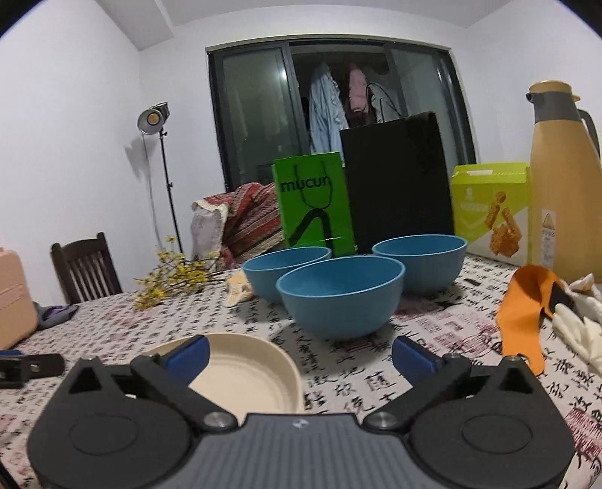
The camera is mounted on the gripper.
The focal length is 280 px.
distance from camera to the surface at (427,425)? It's 2 inches away.
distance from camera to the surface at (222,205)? It's 45 inches away.
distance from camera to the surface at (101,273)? It's 44 inches away.
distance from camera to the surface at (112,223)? It's 53 inches away.
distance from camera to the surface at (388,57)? It's 79 inches away.
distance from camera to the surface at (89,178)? It's 44 inches away.
